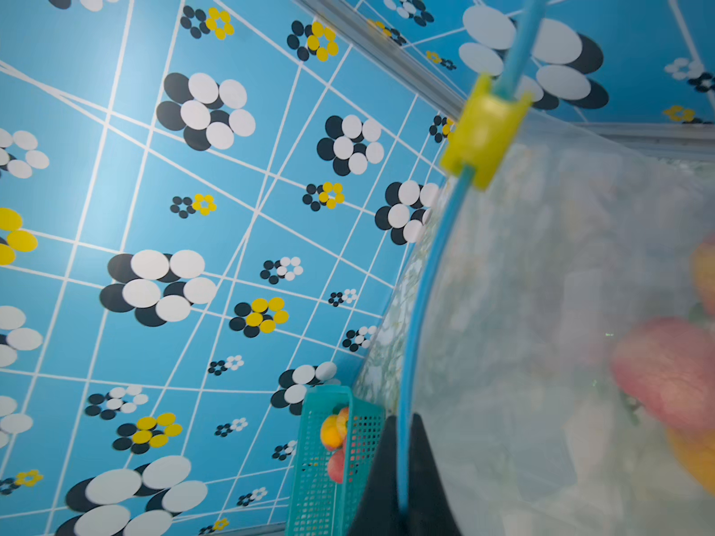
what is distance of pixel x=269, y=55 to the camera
0.530 m
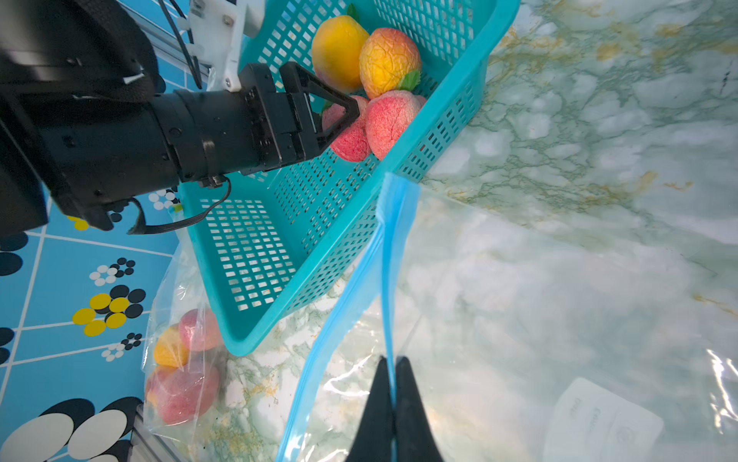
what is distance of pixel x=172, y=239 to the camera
0.582 m
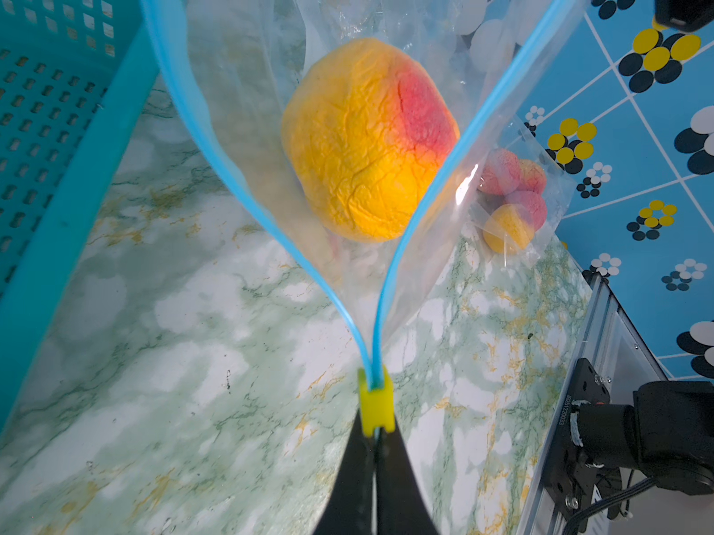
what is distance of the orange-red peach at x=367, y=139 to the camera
0.116 m
